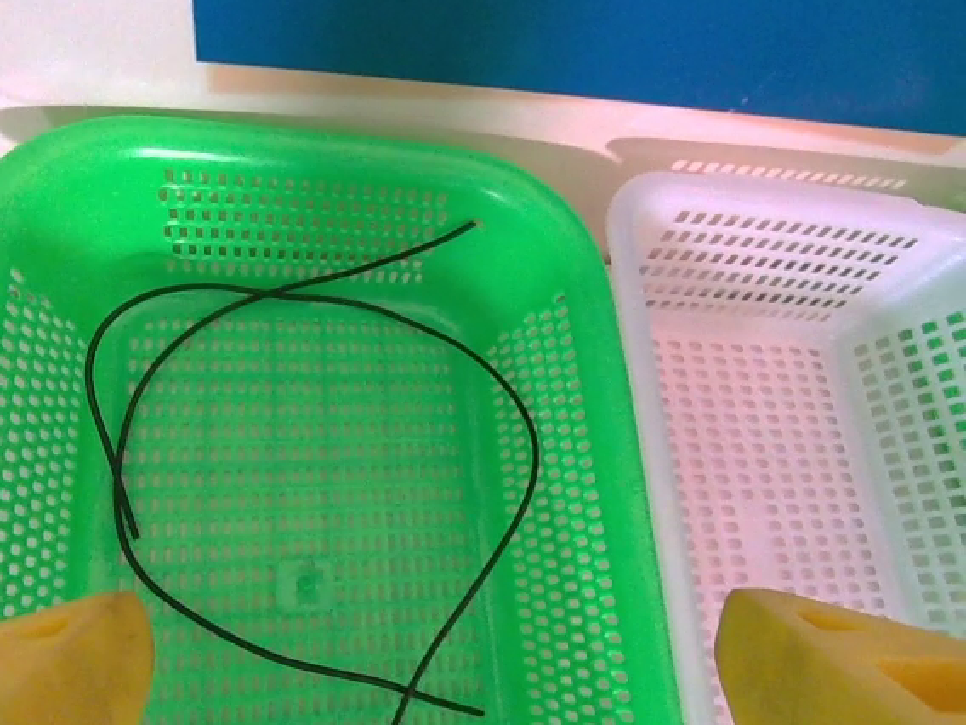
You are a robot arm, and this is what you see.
does the gripper need to shift right to line up with the green basket at pixel (x=329, y=463) Answer: Nope
Gripper needs to go left or right to reach the white basket at pixel (x=793, y=313)? Answer: Right
What's the approach distance from the fingertips to the white basket at pixel (x=793, y=313)? Answer: About 34.1 cm
Would the hand remain short of the green basket at pixel (x=329, y=463) following a 13 cm forward move along its axis? Answer: Yep
